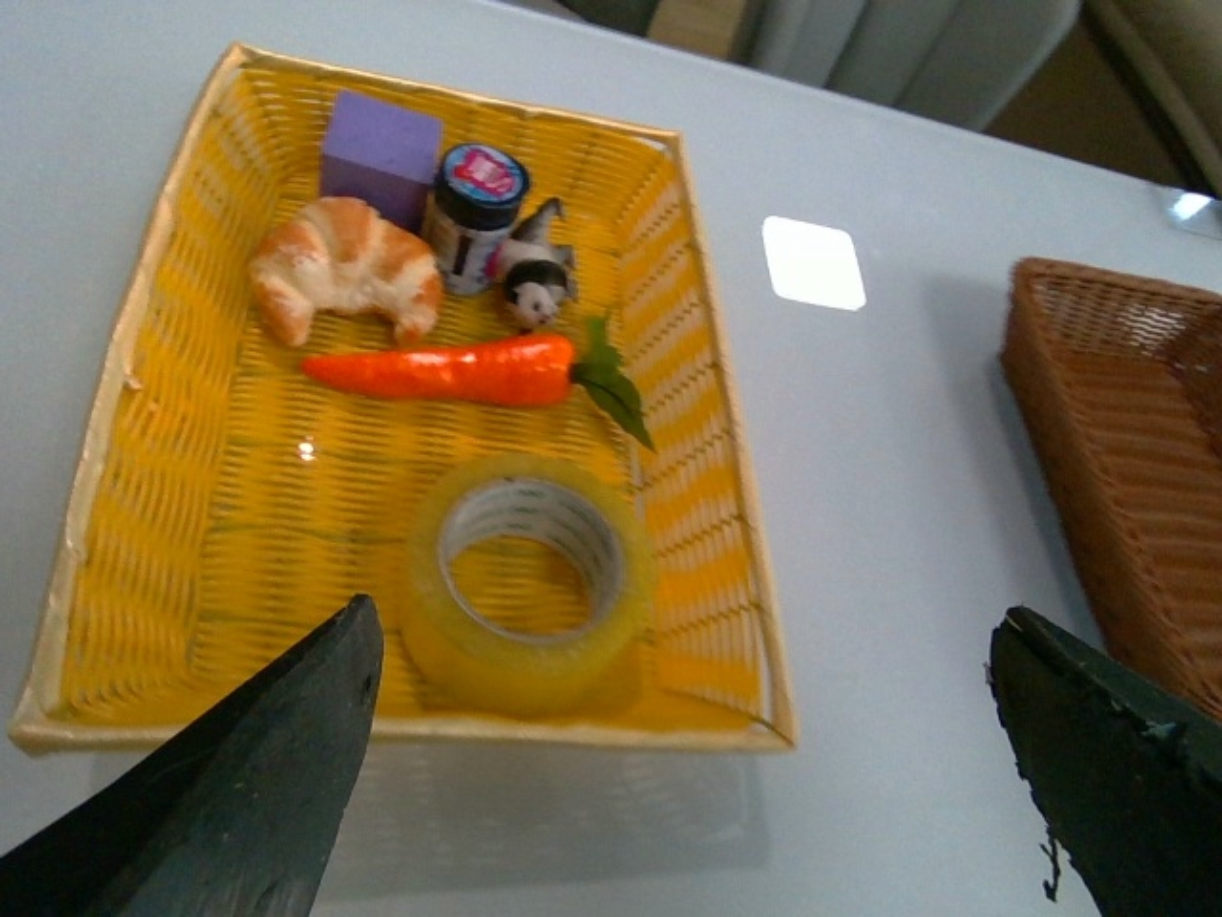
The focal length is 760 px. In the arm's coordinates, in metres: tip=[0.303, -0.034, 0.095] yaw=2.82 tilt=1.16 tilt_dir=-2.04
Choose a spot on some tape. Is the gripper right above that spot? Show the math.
Tape: at (526, 581)
Going straight down, the gripper lands at: (413, 881)
Gap right in the picture ≈ 0.035 m
Gap up in the picture ≈ 0.136 m
Picture right, in the arm's axes = (cos(yaw), sin(yaw)) = (cos(2.82), sin(2.82)) = (-0.949, 0.316)
Picture up, in the arm's axes = (-sin(yaw), cos(yaw)) = (-0.316, -0.949)
Move = gap right * picture right + gap up * picture up = 0.035 * (-0.949, 0.316) + 0.136 * (-0.316, -0.949) = (-0.076, -0.118) m
Target = tip + move = (0.303, -0.034) + (-0.076, -0.118) = (0.227, -0.152) m
Length of the move = sqrt((-0.076)^2 + (-0.118)^2) = 0.140 m
Lined up (within 0.02 m)? 0.140 >= 0.02, so no
